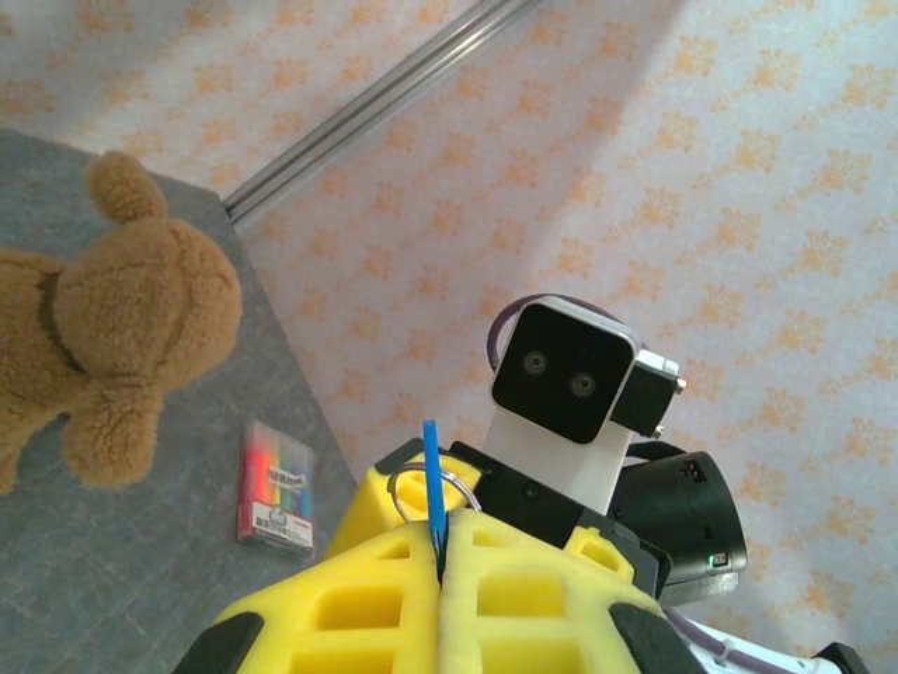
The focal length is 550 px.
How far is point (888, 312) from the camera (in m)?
0.62
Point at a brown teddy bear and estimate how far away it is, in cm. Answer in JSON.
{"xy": [107, 330], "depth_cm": 32.6}
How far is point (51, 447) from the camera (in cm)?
42.8
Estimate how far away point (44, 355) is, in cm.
34.0
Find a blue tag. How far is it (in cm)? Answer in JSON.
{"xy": [438, 520], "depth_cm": 8.5}
